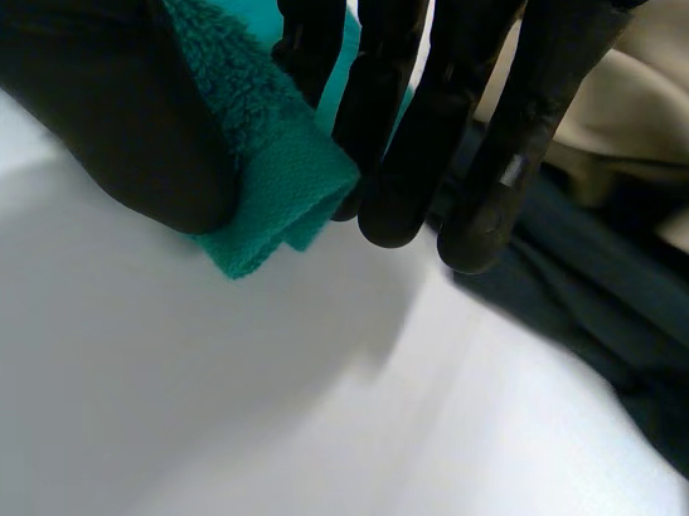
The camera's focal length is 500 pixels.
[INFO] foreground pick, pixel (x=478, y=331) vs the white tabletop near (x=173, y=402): the white tabletop near (x=173, y=402)
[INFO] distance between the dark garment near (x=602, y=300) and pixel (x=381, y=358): 9.4 centimeters
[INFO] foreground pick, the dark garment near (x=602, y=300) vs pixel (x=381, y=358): pixel (x=381, y=358)
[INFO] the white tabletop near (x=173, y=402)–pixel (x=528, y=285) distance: 13.8 centimeters
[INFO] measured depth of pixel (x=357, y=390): 14.1 centimeters
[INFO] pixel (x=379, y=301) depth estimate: 16.4 centimeters
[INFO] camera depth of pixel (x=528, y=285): 19.3 centimeters
